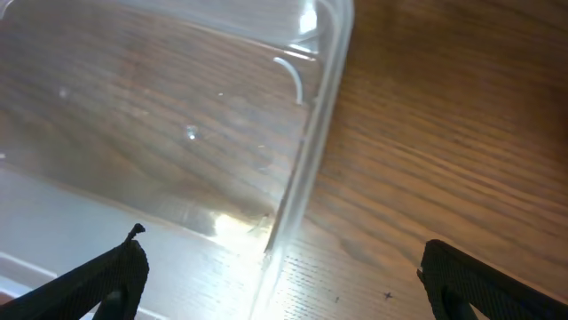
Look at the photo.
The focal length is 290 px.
The distance from the gripper fingertips to the container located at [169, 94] is what, in cm? Digits only.
18.4
